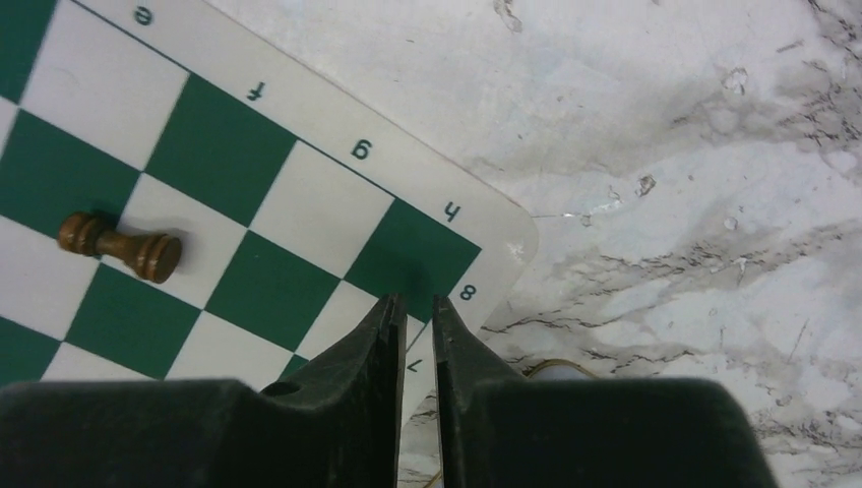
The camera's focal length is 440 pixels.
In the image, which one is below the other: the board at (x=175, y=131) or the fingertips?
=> The fingertips.
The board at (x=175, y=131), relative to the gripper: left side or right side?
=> Left.
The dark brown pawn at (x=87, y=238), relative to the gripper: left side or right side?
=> Left.
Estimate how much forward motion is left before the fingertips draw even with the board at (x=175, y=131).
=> About 3.7 centimetres.
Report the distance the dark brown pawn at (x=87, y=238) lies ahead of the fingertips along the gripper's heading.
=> About 0.9 centimetres.
